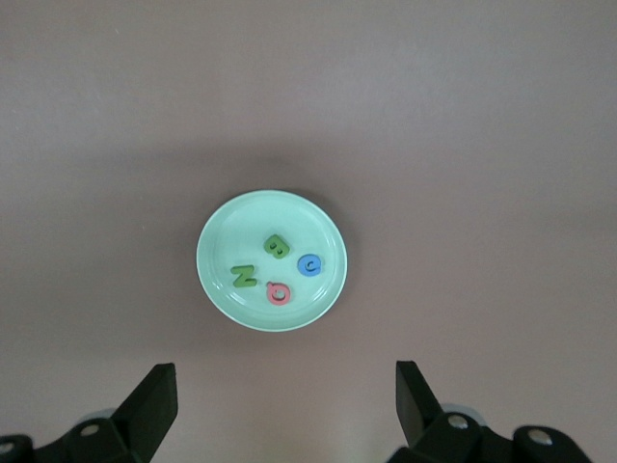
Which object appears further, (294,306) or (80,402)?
(80,402)

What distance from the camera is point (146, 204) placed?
0.50 metres

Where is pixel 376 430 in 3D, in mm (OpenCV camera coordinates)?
(106, 319, 598)

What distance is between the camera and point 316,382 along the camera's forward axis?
22.58 inches

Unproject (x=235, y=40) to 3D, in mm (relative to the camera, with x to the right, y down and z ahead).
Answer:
(-88, -226, 436)

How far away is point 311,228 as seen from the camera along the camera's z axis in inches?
19.51

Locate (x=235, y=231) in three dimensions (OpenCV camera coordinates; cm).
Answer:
(-10.1, -0.3, 50.1)

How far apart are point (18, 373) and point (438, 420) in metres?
0.72

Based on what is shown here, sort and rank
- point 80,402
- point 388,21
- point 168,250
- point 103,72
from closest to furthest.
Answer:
point 388,21, point 103,72, point 168,250, point 80,402

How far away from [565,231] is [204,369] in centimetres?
55.1

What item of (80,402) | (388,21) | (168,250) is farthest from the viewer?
(80,402)

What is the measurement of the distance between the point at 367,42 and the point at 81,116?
0.37 m

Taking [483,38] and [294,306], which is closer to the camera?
[483,38]

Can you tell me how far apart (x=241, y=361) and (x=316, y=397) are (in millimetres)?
132

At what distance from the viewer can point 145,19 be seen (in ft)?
1.42

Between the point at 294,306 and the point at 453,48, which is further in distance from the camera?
the point at 294,306

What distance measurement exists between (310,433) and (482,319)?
0.33 metres

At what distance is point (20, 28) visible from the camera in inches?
17.39

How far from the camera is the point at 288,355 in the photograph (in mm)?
561

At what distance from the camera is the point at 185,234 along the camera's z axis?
51.1 cm

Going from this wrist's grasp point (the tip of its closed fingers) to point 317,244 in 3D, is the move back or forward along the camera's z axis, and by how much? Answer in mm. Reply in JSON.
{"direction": "forward", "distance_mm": 338}

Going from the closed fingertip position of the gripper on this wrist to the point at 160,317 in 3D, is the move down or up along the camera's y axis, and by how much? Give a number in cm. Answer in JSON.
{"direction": "down", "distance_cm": 6.6}

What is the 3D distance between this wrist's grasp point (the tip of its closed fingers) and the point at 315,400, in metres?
0.47

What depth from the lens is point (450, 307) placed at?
0.53m

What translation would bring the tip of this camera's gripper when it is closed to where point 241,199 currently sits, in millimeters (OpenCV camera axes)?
(-76, -102, 305)

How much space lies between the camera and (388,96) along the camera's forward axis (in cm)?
44.8

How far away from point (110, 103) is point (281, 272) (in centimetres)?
30.6
